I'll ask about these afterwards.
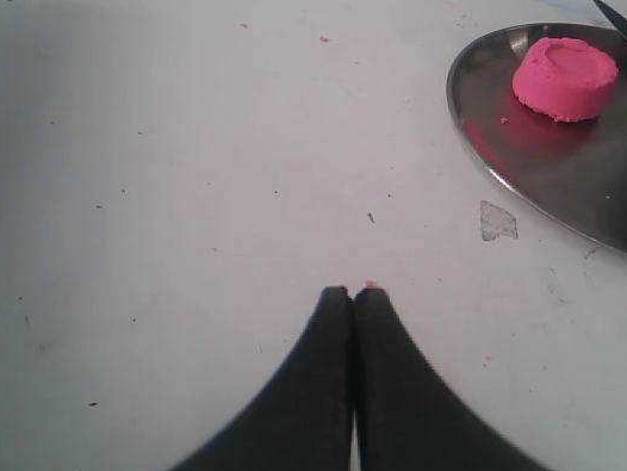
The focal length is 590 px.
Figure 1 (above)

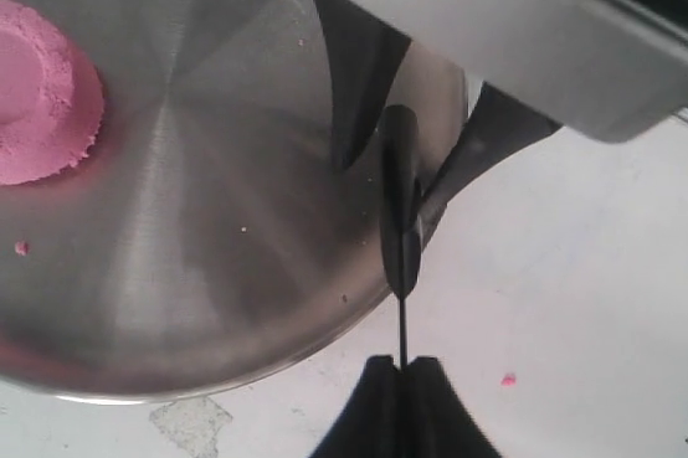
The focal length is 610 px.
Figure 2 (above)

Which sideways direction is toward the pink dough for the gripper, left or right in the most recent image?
Left.

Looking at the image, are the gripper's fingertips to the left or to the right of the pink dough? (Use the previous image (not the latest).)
Left.

